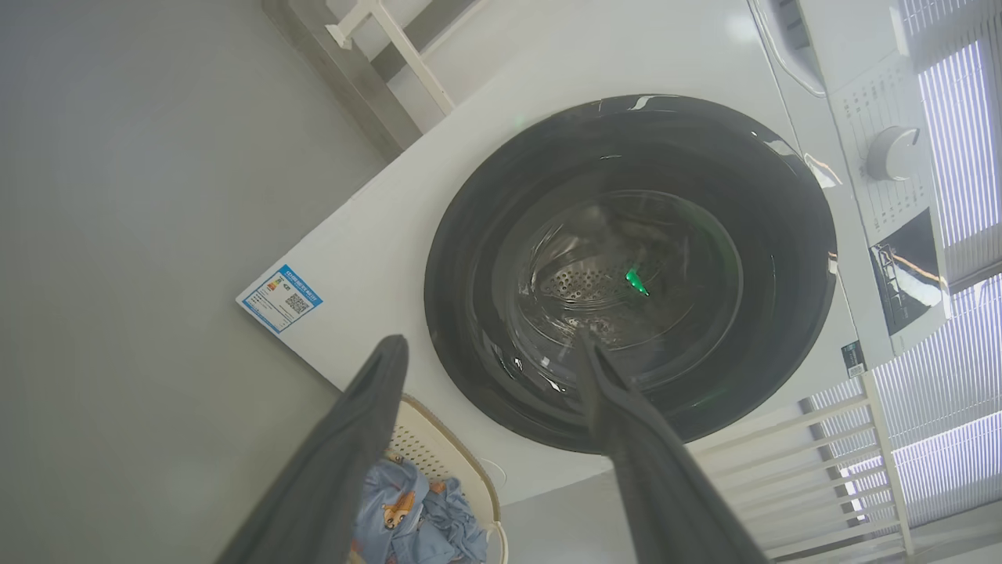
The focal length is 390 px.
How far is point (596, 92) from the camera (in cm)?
35.8
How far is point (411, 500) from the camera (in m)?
0.478
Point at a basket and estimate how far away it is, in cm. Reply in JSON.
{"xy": [423, 441], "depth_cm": 57.2}
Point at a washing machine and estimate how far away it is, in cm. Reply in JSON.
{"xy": [624, 202], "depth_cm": 42.1}
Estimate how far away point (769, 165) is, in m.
0.355
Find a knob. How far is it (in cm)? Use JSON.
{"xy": [892, 147], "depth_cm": 35.3}
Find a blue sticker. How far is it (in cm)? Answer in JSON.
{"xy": [283, 298], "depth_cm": 50.4}
